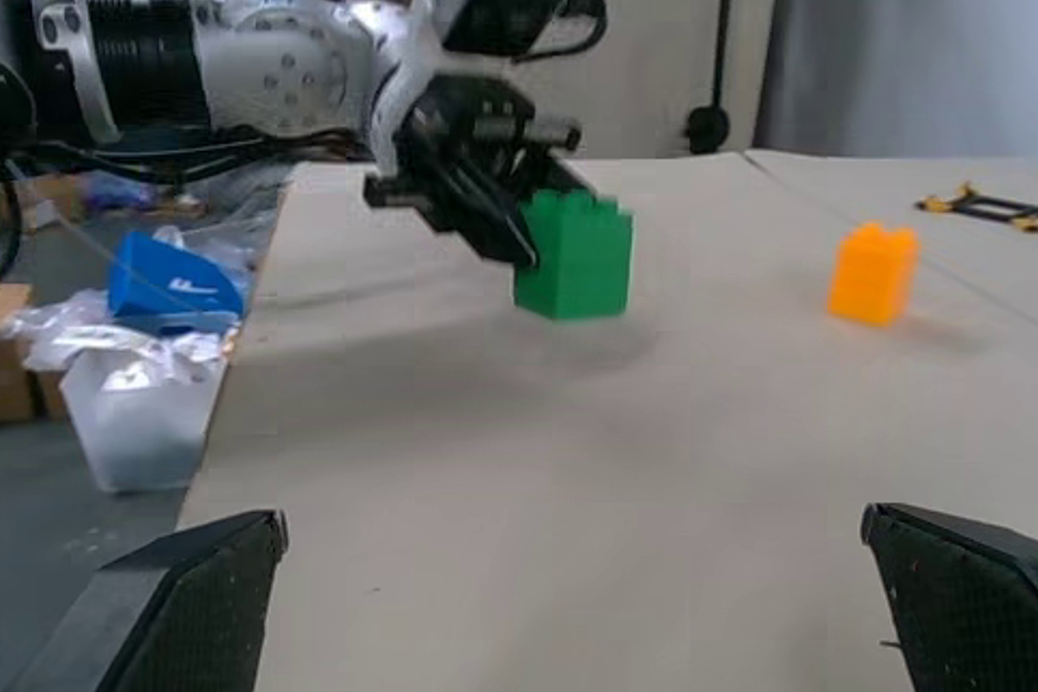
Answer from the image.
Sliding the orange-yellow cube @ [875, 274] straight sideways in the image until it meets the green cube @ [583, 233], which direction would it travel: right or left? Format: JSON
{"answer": "left"}
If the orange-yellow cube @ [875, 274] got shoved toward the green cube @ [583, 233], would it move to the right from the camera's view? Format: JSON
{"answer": "no"}
